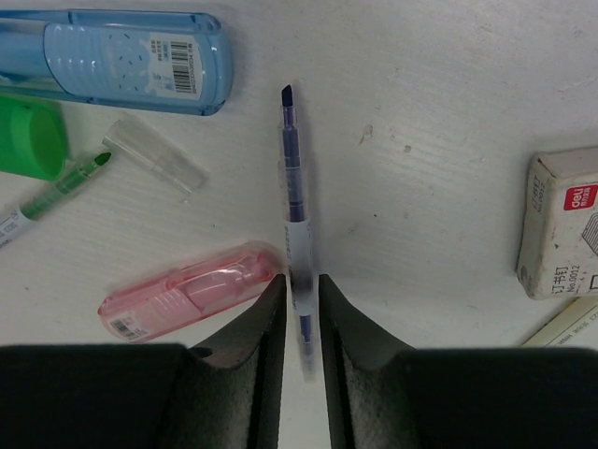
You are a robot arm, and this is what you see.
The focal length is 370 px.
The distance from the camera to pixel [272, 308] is 10.6 centimetres.
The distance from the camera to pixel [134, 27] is 9.5 centimetres.
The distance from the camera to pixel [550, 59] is 10.4 centimetres.
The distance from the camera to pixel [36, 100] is 11.5 centimetres.
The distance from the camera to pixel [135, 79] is 10.1 centimetres.
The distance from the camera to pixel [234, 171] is 13.1 centimetres.
